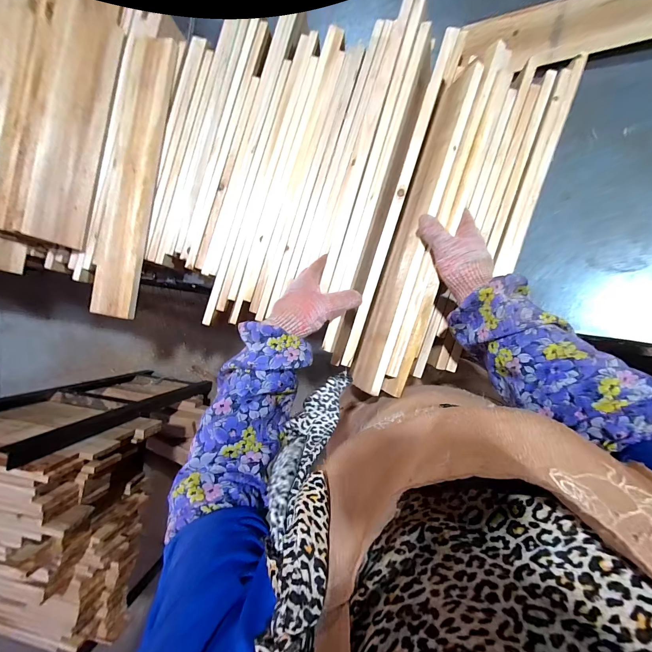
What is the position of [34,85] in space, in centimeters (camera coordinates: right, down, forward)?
(-49.3, -40.6, 51.7)

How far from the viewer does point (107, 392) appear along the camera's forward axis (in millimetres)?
1110

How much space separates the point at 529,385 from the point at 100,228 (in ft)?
2.340

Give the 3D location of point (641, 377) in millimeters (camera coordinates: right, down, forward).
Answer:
(307, 50, 282)

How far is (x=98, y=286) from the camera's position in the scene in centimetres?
52.6

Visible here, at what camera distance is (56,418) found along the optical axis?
2.682 ft

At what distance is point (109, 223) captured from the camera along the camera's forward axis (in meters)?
0.530

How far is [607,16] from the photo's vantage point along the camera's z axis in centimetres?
48.0

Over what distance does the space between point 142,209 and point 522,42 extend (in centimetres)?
72.2

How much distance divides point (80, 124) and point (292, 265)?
435 mm

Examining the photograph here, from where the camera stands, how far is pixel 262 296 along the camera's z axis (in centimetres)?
52.2

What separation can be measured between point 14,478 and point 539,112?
3.767ft

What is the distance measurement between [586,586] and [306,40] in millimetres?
738

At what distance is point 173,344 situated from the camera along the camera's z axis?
52.26 inches

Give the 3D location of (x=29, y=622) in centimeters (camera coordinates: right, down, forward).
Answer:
(-78.3, 78.4, 76.9)

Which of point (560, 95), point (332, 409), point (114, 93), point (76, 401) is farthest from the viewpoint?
point (76, 401)

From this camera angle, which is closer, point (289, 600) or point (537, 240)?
point (289, 600)

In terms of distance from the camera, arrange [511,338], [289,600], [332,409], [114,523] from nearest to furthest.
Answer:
[289,600]
[332,409]
[511,338]
[114,523]

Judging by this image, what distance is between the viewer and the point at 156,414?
1.036 metres

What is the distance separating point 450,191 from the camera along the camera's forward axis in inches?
16.81

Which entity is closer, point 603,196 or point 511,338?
point 511,338

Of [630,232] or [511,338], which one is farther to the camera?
[630,232]

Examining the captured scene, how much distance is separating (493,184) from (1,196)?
0.803 meters
